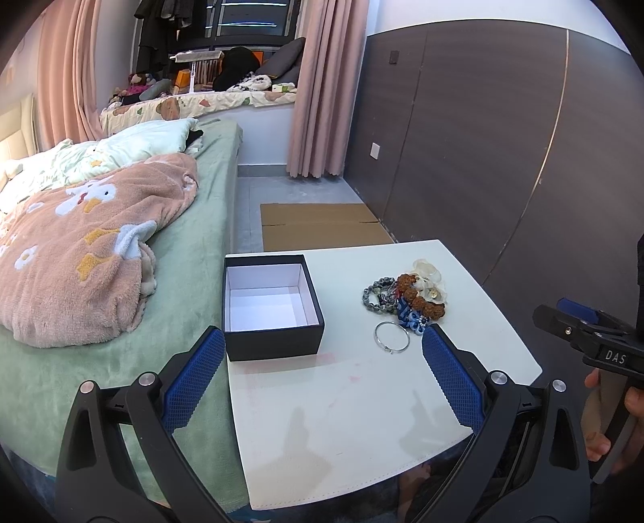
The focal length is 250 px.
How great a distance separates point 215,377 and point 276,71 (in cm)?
201.6

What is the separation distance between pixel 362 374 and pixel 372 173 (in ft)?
4.704

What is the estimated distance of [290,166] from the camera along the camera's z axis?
66.17 inches

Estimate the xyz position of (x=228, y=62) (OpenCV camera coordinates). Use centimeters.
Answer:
(-73.5, -153.3, 137.1)

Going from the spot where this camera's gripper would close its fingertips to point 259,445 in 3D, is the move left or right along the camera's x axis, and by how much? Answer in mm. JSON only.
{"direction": "left", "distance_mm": 61}

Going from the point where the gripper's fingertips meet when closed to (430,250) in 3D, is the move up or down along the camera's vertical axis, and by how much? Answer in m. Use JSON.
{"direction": "up", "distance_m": 0.052}

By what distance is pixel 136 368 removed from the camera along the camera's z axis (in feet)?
0.706

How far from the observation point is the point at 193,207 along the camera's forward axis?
514 millimetres

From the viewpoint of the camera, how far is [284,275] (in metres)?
0.344

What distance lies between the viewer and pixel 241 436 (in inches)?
7.44

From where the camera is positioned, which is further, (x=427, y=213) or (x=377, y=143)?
(x=377, y=143)

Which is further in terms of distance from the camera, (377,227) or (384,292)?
(377,227)

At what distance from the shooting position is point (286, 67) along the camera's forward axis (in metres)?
1.476

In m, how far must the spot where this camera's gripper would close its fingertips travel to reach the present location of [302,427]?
0.159

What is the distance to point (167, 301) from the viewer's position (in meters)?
0.304

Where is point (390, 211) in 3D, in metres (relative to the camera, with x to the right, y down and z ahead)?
(0.383, -0.270, 1.347)

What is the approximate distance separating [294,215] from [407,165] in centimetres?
68.4

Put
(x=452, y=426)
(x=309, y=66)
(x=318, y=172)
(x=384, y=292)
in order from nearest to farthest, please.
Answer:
(x=452, y=426)
(x=384, y=292)
(x=309, y=66)
(x=318, y=172)

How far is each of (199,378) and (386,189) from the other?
4.665 ft

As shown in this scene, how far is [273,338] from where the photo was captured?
0.241 meters

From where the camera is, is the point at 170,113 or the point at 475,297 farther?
the point at 170,113

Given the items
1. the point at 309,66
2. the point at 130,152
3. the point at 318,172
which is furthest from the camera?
the point at 318,172

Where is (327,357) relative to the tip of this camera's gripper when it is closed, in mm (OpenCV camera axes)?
(6, 84, 152)

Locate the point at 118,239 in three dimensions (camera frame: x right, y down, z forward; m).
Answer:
(-0.312, -0.029, 0.285)

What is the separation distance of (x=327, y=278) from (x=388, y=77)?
1390 mm

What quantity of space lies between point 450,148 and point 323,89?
0.981 m

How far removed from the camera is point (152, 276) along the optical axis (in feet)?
1.059
